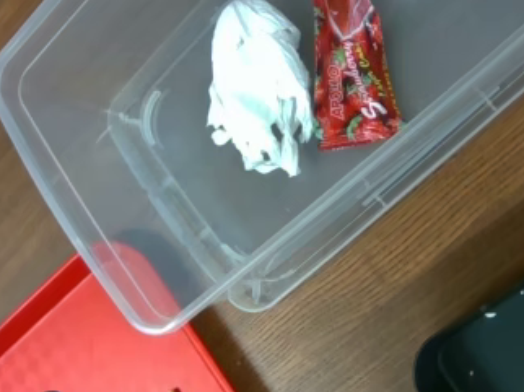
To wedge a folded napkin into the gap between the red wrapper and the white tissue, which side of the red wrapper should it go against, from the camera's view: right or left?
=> Left.
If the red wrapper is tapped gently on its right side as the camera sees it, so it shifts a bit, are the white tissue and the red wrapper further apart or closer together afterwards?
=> Closer together.
